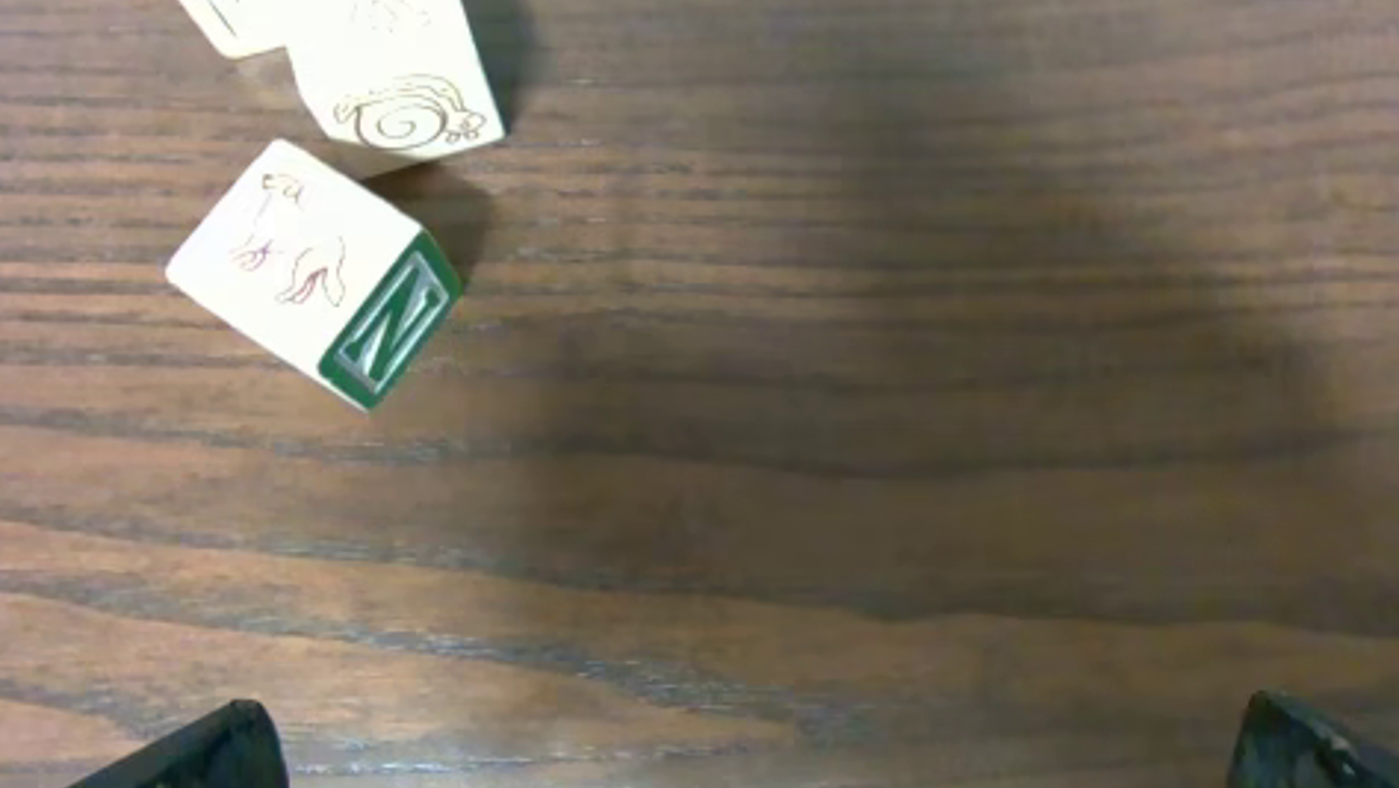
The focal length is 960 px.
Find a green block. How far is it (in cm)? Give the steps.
Location: (402, 314)
Opposite edges: (340, 392), (444, 260)
Apparent size = √((444 - 340)² + (392 - 260)²) = 168 px
Real size ≈ 2.9 cm
Depth = focal length · real size / apparent size = 960 · 2.9 / 168 = 16.6 cm
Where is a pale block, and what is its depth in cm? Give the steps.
Location: (382, 51)
Opposite edges: (296, 80), (467, 23)
Apparent size = √((467 - 296)² + (80 - 23)²) = 180 px
Real size ≈ 3.0 cm
Depth = focal length · real size / apparent size = 960 · 3.0 / 180 = 16.0 cm
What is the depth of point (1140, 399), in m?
0.189
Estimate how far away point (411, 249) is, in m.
0.157
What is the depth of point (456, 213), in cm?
18.9
